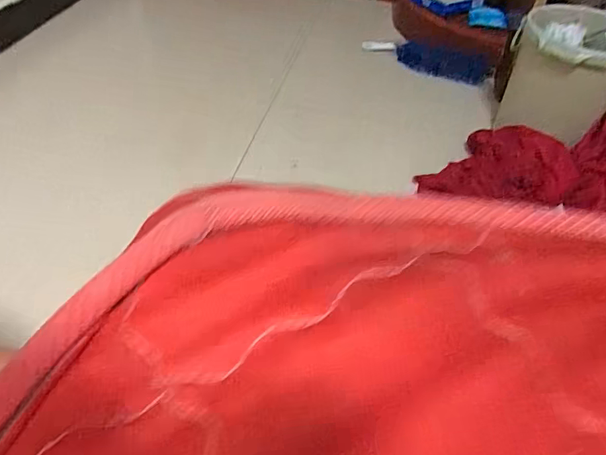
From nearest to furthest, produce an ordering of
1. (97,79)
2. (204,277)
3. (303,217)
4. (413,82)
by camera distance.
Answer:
(204,277) → (303,217) → (413,82) → (97,79)

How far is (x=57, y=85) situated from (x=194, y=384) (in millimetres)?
1536

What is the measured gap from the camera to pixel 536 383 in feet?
0.51

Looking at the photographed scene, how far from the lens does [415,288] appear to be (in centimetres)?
18.4

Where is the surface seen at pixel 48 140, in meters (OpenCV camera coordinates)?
(-0.789, -0.268, 1.435)

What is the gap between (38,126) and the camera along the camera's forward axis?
1.42 meters

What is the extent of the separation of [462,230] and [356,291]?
0.06m

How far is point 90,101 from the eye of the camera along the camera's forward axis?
1421 millimetres

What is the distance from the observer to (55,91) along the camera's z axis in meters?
1.42

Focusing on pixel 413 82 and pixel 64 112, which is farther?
pixel 64 112

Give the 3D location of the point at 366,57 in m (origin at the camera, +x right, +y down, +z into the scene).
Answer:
(0.179, -0.479, 1.318)

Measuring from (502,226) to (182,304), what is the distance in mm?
144

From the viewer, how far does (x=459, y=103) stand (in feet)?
4.02

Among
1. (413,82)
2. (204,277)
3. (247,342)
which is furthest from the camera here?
(413,82)

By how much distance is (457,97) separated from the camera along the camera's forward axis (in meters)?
1.22

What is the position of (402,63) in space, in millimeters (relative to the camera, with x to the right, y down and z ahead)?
(277, -454, 1294)

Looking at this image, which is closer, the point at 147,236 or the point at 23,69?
the point at 147,236

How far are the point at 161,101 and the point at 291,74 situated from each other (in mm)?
421

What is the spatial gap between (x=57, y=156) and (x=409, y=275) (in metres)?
1.50

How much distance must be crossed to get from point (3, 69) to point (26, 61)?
6.7 centimetres

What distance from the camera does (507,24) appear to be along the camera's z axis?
3.937 ft

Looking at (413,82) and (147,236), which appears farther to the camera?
(413,82)

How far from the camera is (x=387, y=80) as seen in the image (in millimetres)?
1299
